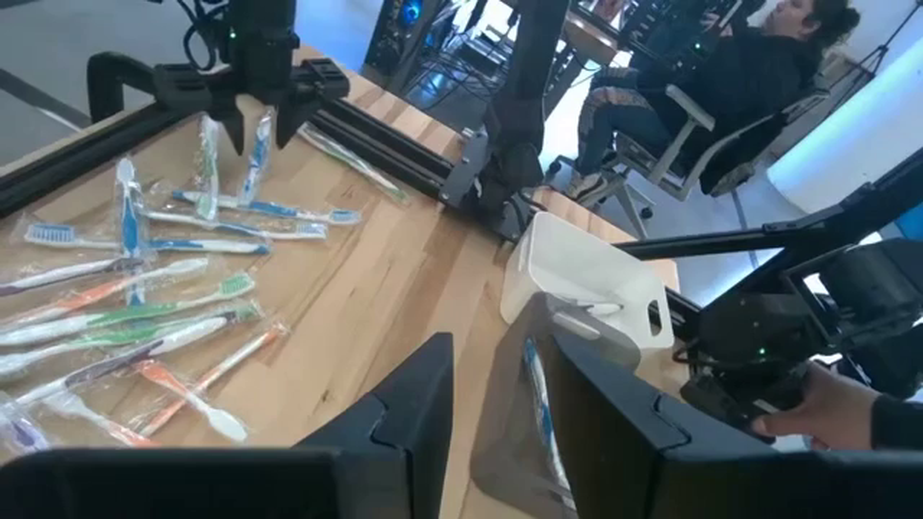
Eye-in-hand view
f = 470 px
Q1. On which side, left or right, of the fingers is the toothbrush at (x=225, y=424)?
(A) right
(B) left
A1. (B)

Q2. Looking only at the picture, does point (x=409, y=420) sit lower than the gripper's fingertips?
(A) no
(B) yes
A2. (B)

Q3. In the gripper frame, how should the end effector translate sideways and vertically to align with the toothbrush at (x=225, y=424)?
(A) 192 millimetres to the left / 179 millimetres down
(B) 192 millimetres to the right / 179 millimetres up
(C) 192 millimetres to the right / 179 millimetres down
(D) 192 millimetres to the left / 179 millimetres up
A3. (A)

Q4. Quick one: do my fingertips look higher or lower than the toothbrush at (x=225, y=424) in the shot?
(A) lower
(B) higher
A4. (B)

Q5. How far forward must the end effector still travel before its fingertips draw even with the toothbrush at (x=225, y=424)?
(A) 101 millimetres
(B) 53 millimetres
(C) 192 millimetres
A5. (C)

